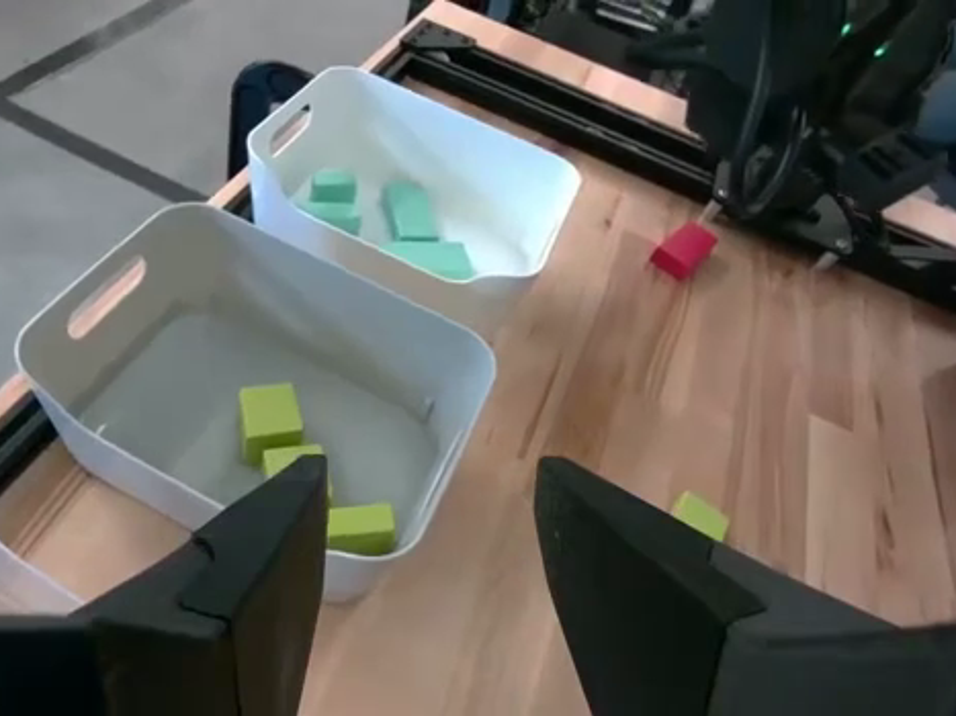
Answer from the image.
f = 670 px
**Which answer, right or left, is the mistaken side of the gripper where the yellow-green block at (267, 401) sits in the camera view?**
right

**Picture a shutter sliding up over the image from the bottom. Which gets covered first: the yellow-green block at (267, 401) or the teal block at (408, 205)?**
the yellow-green block

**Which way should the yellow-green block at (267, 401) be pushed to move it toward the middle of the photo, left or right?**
right

